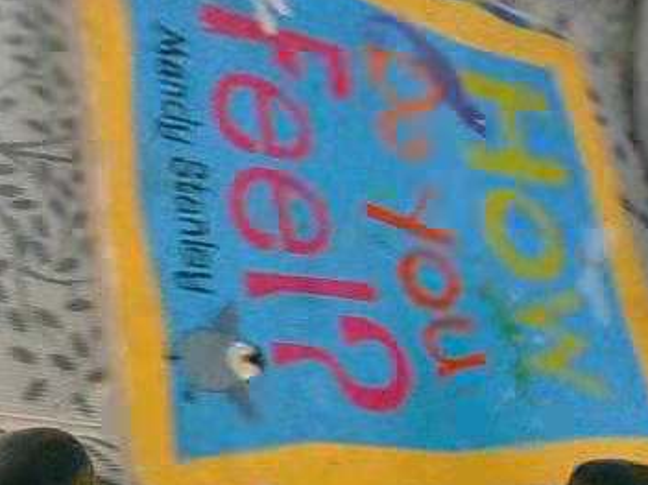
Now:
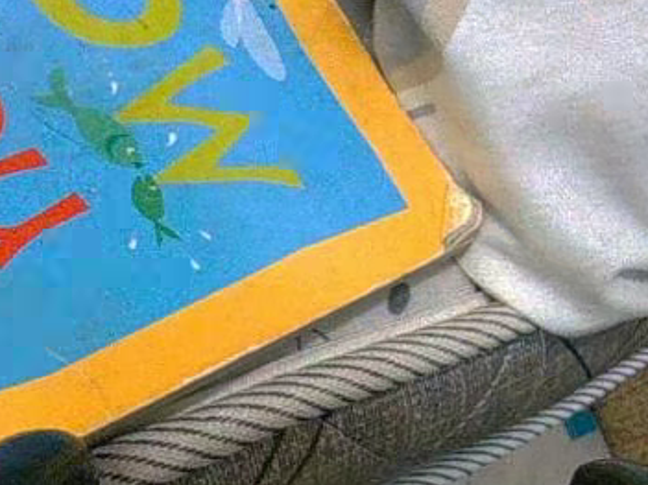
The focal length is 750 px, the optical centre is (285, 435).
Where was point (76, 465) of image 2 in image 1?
on the gripper
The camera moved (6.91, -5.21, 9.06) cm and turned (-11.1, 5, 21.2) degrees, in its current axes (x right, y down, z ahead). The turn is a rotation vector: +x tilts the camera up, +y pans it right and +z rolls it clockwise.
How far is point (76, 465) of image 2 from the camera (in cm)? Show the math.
In image 1: it moves with the camera, so can't triangulate
Estimated depth ≈ 9.4 cm
